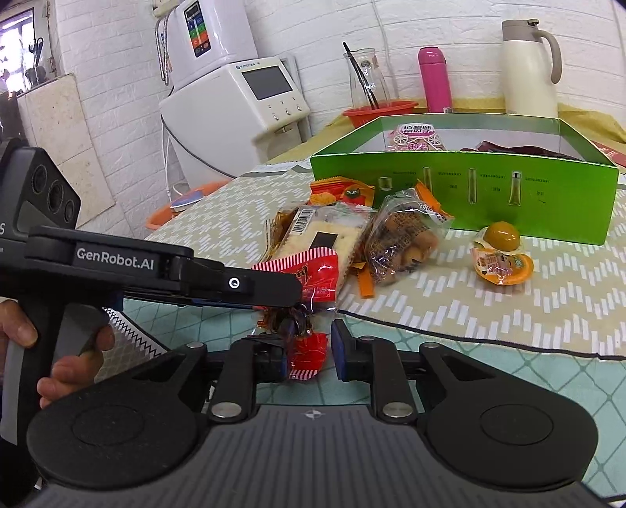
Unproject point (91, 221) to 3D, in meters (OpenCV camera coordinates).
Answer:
(-0.751, -0.108, 0.772)

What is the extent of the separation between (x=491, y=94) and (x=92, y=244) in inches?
31.47

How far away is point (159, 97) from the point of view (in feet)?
2.93

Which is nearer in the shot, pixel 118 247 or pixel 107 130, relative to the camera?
pixel 118 247

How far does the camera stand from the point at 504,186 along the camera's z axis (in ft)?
0.60

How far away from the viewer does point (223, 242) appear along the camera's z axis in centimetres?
32.3

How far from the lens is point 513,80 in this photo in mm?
428

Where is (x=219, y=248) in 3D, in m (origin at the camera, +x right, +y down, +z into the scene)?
(-0.105, -0.006, 0.313)

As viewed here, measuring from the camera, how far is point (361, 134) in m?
0.35

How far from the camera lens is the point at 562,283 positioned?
0.14 m

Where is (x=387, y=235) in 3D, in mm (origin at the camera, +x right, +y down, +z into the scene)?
(48, -12, 187)

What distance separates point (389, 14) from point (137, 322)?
83.8cm

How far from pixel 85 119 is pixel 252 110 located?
0.62 m

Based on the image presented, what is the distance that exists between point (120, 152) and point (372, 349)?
1.09 metres

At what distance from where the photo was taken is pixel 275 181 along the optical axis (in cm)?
47.3

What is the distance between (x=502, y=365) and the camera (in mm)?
119

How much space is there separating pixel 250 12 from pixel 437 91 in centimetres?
67.2

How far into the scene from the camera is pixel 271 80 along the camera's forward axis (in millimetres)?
720

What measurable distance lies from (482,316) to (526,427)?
0.12 metres

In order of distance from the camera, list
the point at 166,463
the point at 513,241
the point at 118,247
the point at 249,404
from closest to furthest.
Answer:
the point at 166,463
the point at 249,404
the point at 118,247
the point at 513,241

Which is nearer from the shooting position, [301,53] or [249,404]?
[249,404]

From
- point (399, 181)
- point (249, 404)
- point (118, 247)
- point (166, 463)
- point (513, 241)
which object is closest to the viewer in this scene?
point (166, 463)

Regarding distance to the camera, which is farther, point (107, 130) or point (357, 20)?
point (107, 130)
